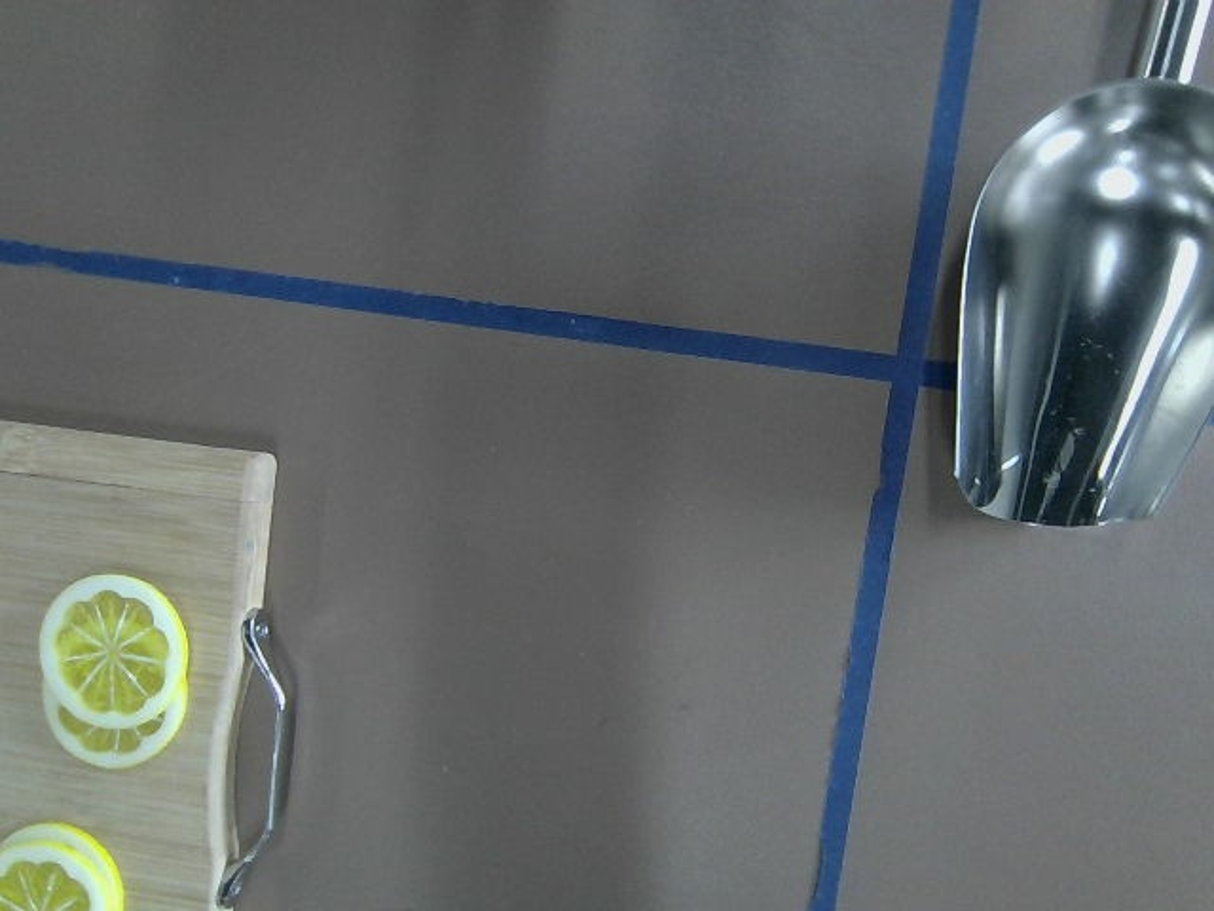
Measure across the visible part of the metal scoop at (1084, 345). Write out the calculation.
Physical size ≈ 14.1 cm
Endpoints: (1084, 93), (1084, 524)
Apparent size = 524 - 93 = 431 px
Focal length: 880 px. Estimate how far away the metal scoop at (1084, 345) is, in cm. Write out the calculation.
Depth = focal length × physical size / apparent size = 880 × 14.1 / 431 = 28.8 cm
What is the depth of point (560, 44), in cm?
33.3
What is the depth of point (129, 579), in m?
0.33
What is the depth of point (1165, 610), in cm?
31.7
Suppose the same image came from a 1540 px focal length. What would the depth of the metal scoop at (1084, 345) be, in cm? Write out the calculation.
Depth = focal length × physical size / apparent size = 1540 × 14.1 / 431 = 50.4 cm
